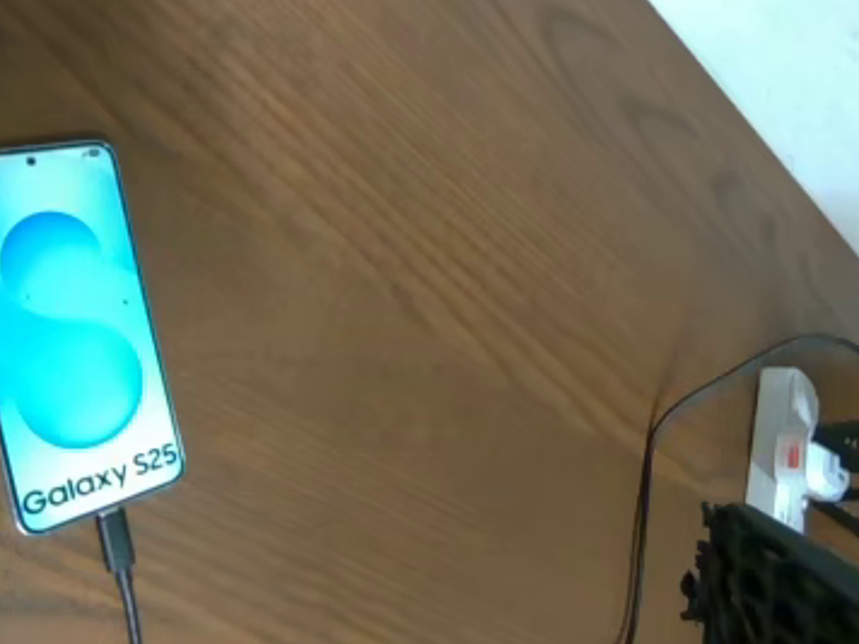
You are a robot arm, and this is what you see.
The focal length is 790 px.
How far does the arm still need to advance before the fingertips are even with the phone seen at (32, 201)? I need it in millimetres. No need to be exact.

214 mm

quick check: the phone left or right of the tool tip

Left

